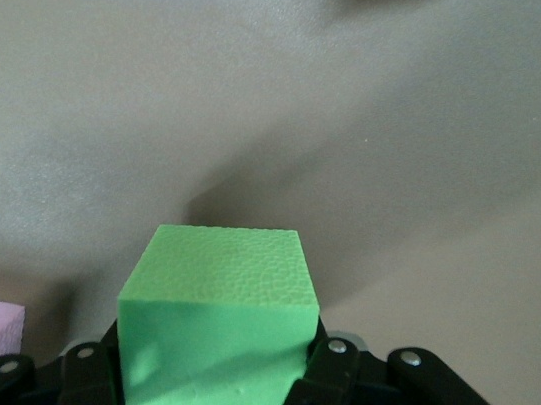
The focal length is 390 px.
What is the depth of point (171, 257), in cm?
13.1
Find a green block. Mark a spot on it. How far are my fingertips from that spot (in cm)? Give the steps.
Where the fingertips would meet: at (222, 307), depth ≈ 16.4 cm
Green block: at (219, 305), depth ≈ 10.7 cm
Ahead = object depth − fingertip depth = 10.7 − 16.4 = -5.7 cm
Right of the fingertips ≈ 0.3 cm
Down from the fingertips ≈ -2.1 cm
Total distance = √(ahead² + right² + down²) = √((-5.7)² + 0.3² + (-2.1)²) = 6.1 cm
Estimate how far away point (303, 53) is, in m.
0.17
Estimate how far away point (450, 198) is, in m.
0.18
